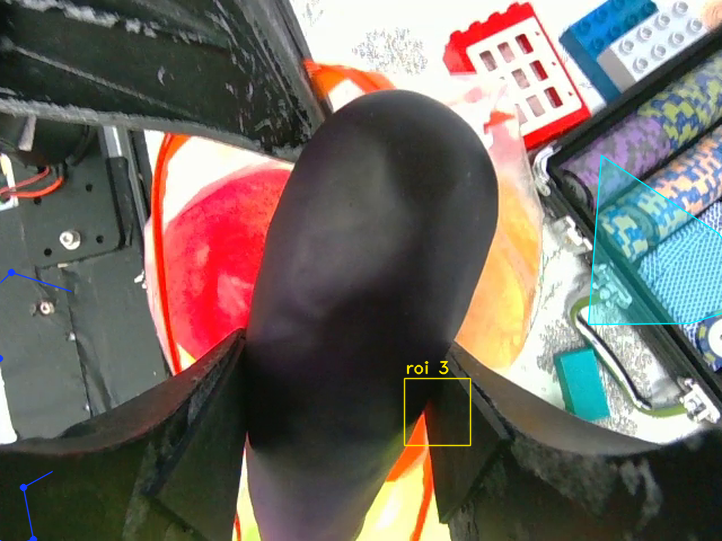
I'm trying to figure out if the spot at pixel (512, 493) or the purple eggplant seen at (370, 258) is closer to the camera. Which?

The closer one is the spot at pixel (512, 493).

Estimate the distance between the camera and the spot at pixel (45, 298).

I'd say 35.0 cm.

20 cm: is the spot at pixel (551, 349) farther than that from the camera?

yep

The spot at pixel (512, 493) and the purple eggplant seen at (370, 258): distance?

Roughly 4.5 cm in a straight line.

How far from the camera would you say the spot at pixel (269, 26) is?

It's roughly 9.4 cm from the lens.

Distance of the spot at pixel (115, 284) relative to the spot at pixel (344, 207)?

It's about 32.0 cm.

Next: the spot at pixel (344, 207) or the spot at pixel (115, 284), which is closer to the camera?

The spot at pixel (344, 207) sits closer.

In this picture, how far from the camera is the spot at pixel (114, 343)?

It's 35.1 cm away.

